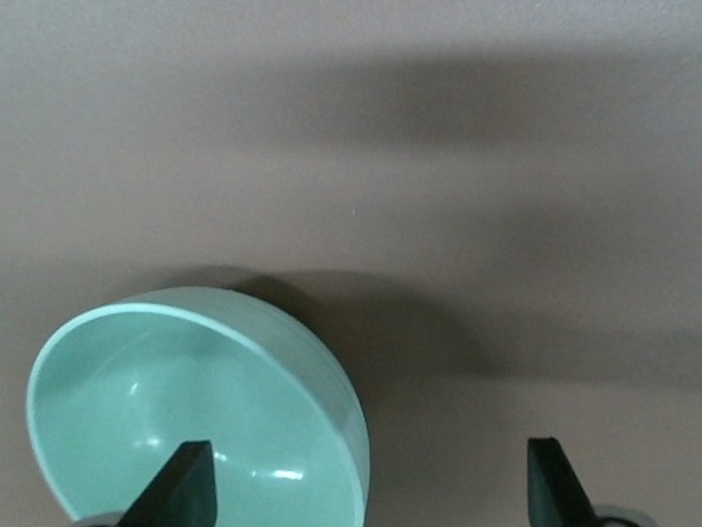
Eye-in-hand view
**Give me the depth of the green bowl at (159, 370). (in mm)**
267 millimetres

